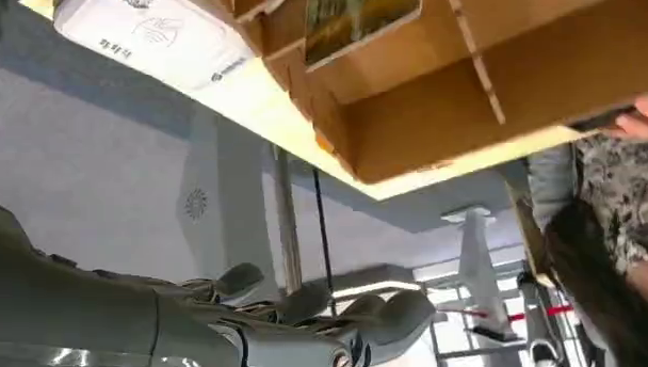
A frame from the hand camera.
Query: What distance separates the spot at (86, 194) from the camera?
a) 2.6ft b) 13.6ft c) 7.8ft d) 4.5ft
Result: c
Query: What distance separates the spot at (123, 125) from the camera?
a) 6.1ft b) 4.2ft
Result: a
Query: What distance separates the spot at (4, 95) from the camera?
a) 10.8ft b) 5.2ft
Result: b
